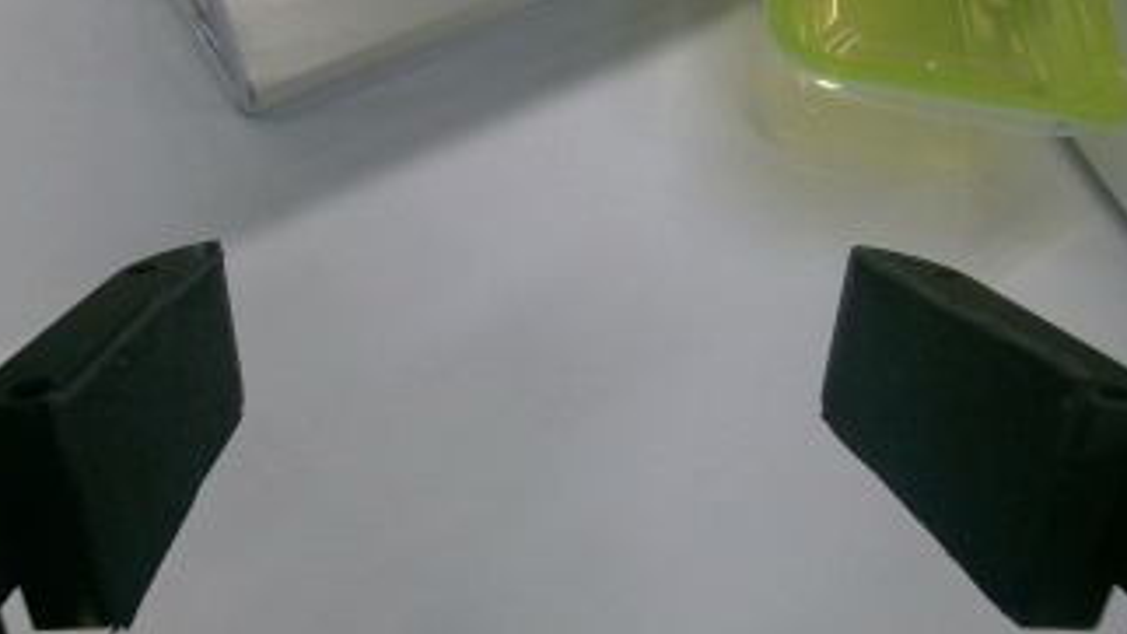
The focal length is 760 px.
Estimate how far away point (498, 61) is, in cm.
29.3
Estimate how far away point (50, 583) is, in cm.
7.3
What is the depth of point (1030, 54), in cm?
23.9
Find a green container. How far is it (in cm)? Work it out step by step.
Location: (939, 15)
Edge pixels: (768, 8), (1104, 8)
Span in the image = 1104 - 768 = 336 px
Physical span ≈ 10.9 cm
Depth = focal length × physical span / span in the image = 760 × 10.9 / 336 = 24.7 cm
